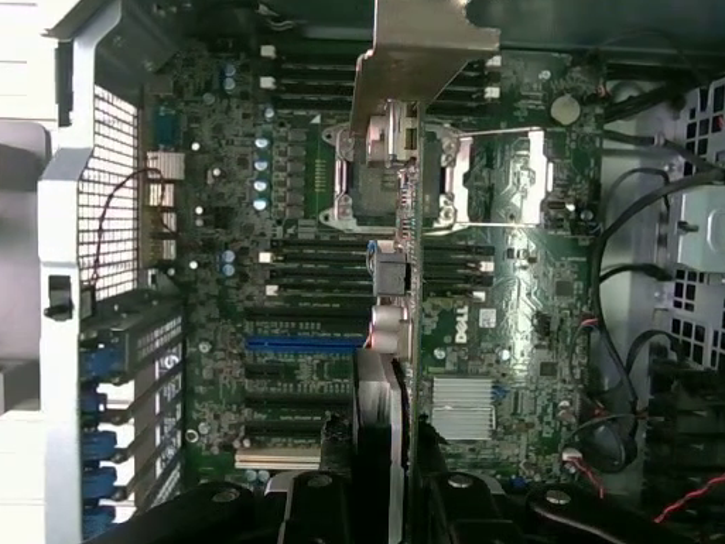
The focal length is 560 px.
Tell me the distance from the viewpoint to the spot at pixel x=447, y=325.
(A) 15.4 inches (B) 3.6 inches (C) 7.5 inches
A
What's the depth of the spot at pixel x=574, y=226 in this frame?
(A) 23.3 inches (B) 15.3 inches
B
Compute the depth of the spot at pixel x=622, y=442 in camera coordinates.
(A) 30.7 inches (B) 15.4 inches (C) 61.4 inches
B
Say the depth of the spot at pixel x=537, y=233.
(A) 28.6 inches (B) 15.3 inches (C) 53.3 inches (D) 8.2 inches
B
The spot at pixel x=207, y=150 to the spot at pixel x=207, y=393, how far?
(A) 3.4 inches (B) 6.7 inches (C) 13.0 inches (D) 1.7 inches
B
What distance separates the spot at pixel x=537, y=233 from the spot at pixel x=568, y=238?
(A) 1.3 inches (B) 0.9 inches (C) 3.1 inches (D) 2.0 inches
B
